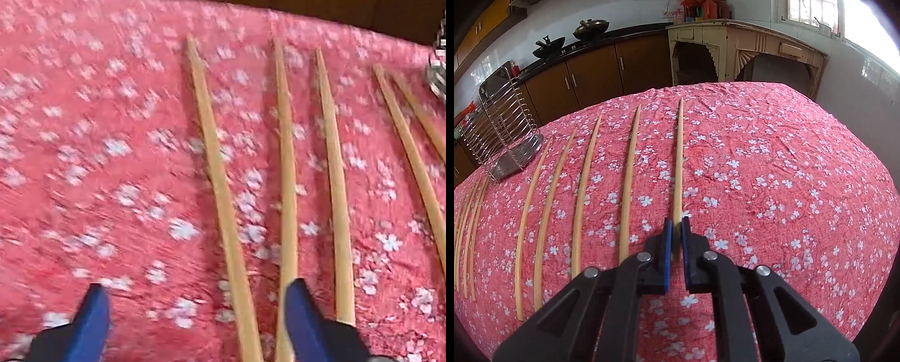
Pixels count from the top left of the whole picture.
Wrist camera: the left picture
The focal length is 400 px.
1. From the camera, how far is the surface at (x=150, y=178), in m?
Its depth is about 0.191 metres.
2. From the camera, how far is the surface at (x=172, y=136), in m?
Its depth is about 0.215 metres.
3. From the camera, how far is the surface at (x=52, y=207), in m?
Its depth is about 0.171 metres.
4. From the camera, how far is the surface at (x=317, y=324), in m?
Its depth is about 0.092 metres.
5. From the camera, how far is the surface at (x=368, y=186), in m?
Its depth is about 0.206 metres.
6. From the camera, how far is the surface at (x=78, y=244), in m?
Its depth is about 0.159 metres.
